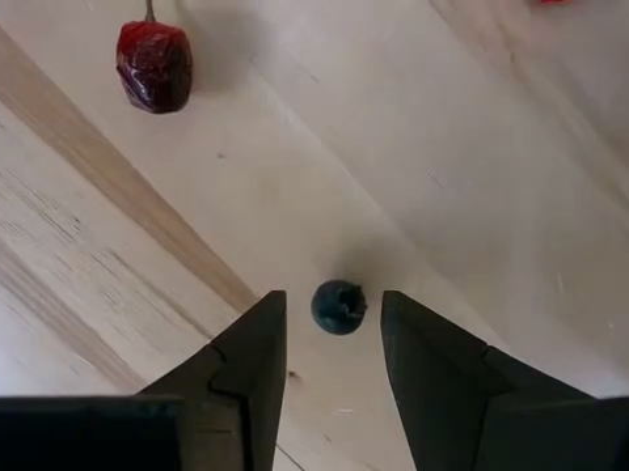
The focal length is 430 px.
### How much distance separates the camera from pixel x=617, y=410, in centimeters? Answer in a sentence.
Pixel x=617, y=410 sits about 3.9 centimeters away.

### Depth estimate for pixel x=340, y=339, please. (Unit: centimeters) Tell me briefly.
12.7 centimeters.

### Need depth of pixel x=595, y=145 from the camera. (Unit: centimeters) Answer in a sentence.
It's roughly 12.1 centimeters from the lens.

